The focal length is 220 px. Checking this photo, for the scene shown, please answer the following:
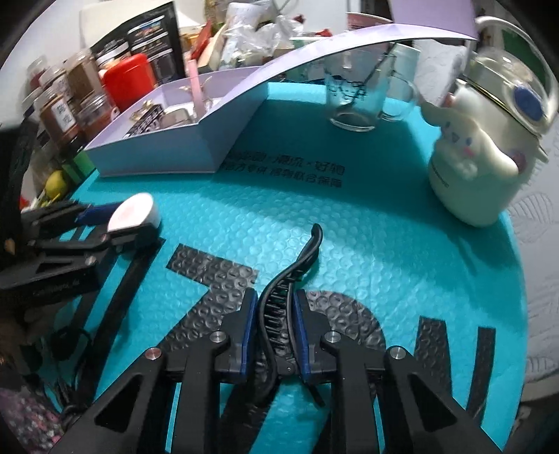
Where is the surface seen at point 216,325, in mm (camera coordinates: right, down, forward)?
(-36, 55, 123)

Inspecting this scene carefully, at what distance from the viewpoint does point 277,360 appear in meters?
0.107

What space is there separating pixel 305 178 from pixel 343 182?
0.034 meters

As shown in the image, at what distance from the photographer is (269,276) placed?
0.139m

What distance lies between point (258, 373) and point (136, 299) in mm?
106

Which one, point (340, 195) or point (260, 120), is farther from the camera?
point (260, 120)

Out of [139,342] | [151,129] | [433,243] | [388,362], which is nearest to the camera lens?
[388,362]

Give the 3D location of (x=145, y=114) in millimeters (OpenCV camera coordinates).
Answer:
(-203, -195, 251)

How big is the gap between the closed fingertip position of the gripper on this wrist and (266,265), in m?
0.024

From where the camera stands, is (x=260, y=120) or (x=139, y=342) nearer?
(x=139, y=342)

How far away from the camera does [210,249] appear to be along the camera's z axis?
0.505 feet

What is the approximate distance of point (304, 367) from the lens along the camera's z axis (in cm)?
6.6

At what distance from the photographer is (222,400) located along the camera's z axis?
98mm

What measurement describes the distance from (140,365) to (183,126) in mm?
181

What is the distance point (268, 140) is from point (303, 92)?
0.572ft

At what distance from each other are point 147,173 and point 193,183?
0.266ft

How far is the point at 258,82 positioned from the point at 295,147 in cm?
9.9

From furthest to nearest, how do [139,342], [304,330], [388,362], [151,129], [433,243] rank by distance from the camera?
[151,129], [433,243], [139,342], [304,330], [388,362]

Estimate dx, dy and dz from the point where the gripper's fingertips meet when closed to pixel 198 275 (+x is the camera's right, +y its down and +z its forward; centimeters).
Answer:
(-5.5, -1.0, 1.4)

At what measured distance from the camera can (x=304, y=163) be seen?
197mm

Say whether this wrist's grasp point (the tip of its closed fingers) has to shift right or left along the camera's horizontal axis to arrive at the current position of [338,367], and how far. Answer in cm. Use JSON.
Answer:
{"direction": "right", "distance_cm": 2.0}

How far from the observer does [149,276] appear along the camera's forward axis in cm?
14.6

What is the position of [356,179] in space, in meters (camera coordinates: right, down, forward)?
(0.074, -0.054, 0.181)

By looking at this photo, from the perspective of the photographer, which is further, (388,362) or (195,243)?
(195,243)

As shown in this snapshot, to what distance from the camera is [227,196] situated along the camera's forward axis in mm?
182

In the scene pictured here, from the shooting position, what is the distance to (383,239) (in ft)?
0.478

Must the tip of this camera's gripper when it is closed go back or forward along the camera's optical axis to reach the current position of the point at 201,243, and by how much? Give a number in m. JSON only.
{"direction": "forward", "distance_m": 0.028}
